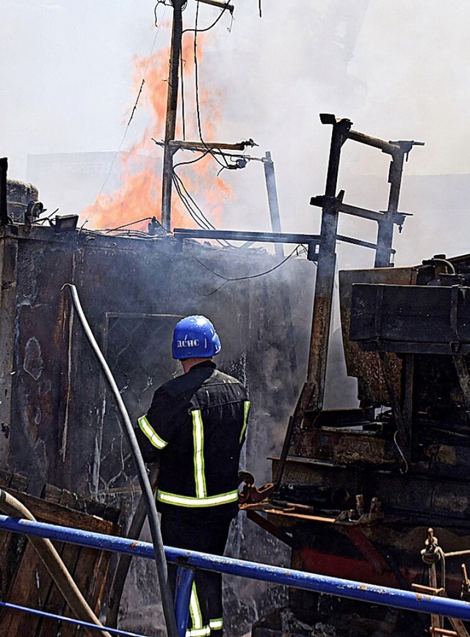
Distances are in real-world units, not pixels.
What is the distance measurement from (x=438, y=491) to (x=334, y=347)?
438 cm

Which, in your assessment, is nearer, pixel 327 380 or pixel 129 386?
pixel 129 386

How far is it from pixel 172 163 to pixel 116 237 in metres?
3.27

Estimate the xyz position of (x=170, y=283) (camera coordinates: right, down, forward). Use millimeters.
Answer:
(-681, -369, 8000)

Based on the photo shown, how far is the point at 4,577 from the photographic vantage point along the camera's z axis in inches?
183

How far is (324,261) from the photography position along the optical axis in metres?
7.13

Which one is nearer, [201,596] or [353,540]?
[201,596]

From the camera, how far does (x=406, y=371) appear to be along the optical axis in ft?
20.3

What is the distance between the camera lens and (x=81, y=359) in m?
7.19

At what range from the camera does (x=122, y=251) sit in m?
7.59

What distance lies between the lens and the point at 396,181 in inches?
316

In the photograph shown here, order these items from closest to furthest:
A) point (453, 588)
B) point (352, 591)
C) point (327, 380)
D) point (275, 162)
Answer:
point (352, 591)
point (453, 588)
point (327, 380)
point (275, 162)

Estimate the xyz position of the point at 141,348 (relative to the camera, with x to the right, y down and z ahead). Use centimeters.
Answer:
(-95, 31, 774)

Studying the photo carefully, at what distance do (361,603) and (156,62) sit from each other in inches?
399

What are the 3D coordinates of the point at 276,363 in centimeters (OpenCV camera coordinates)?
(49, 53, 909)

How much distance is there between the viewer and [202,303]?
8336 mm

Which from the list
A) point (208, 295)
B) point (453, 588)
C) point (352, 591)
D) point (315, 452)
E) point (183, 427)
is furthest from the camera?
point (208, 295)

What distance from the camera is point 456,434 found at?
6.05m

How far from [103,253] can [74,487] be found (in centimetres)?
225

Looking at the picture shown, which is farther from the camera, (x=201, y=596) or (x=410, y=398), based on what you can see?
(x=410, y=398)

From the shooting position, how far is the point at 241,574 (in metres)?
2.74

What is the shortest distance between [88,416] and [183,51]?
853 centimetres

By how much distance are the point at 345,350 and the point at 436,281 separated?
4.10 feet
